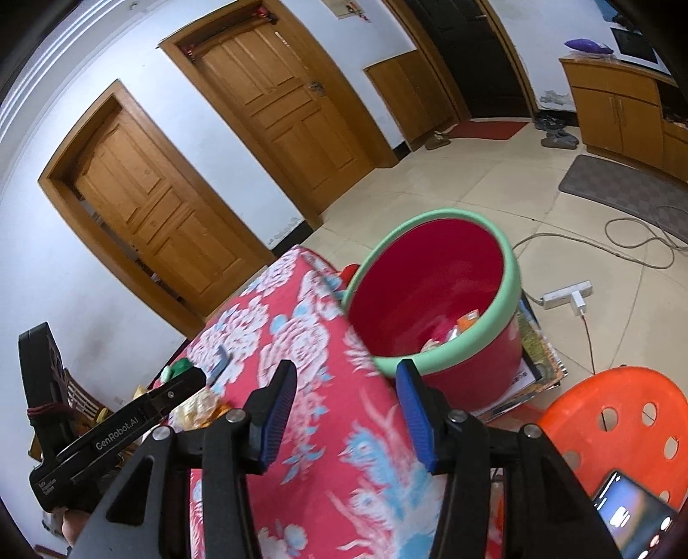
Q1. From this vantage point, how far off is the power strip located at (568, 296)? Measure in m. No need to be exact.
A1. ~0.59 m.

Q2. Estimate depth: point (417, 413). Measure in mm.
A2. ~85 mm.

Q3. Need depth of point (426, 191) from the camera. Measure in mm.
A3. ~1499 mm.

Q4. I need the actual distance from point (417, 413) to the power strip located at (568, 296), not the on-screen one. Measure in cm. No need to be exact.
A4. ~82 cm.

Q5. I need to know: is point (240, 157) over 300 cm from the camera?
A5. No.

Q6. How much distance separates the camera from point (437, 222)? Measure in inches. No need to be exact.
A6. ~14 in.

